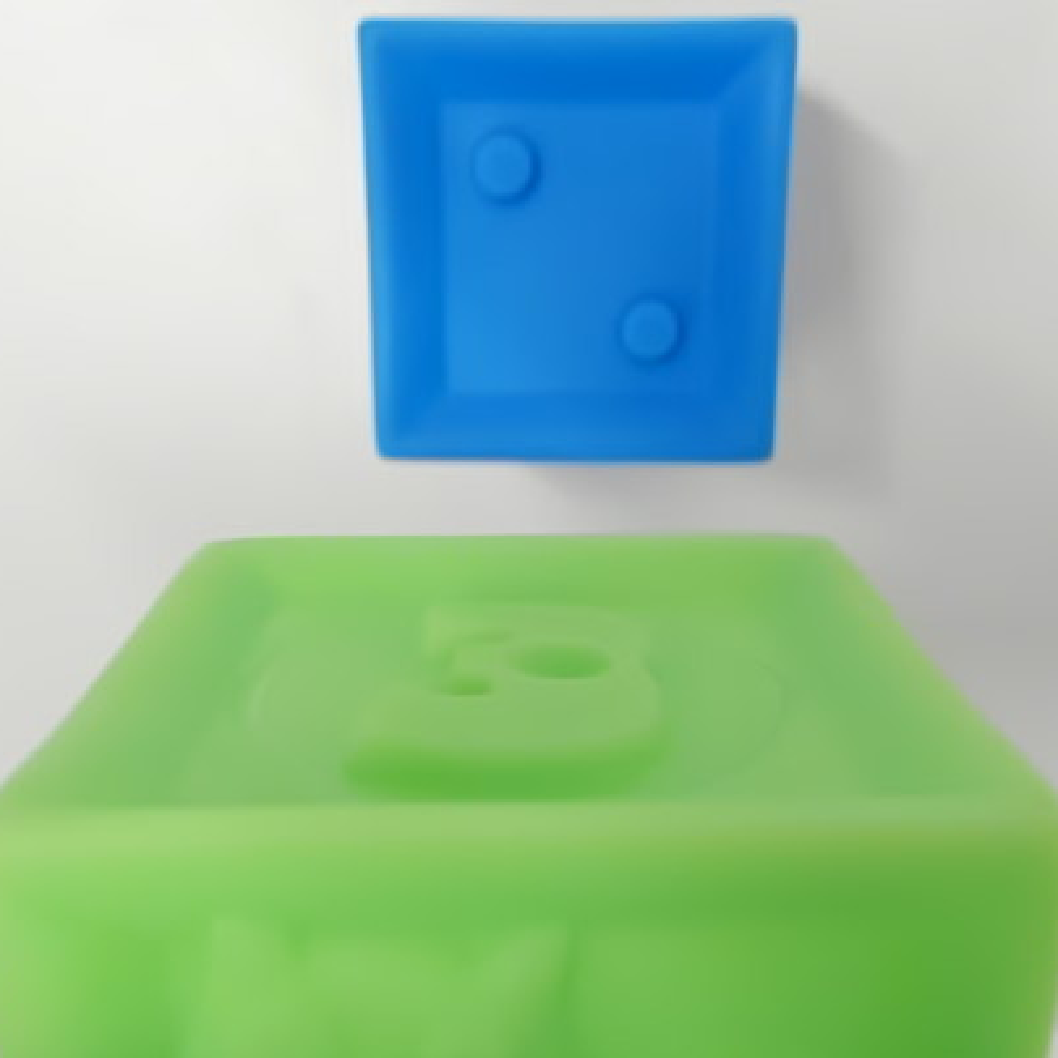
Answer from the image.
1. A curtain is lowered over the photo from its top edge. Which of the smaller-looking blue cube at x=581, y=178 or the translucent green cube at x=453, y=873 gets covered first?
The smaller-looking blue cube
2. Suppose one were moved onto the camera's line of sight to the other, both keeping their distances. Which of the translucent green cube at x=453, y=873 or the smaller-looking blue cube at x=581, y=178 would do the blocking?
The translucent green cube
